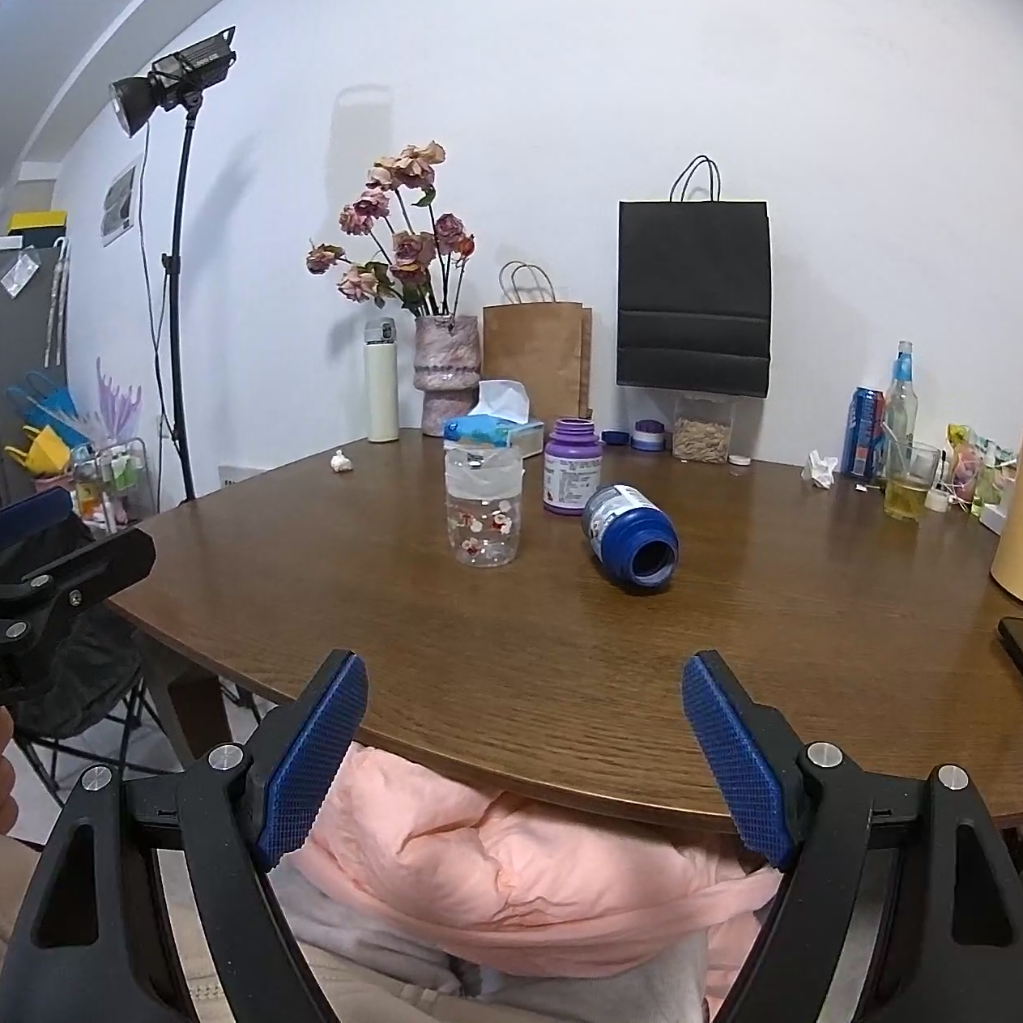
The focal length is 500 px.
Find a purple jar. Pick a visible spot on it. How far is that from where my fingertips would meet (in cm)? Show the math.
Where the fingertips would meet: pixel (530, 657), depth ≈ 12.9 cm
Purple jar: pixel (572, 465), depth ≈ 51.6 cm
Forward = object depth − fingertip depth = 51.6 − 12.9 = 38.7 cm
Right of the fingertips ≈ 4.7 cm
Down from the fingertips ≈ -9.3 cm
Total distance = √(forward² + right² + down²) = √(38.7² + 4.7² + (-9.3)²) = 40.1 cm
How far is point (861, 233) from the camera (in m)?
0.630
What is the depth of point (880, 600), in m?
0.348
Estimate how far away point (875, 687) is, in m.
0.247
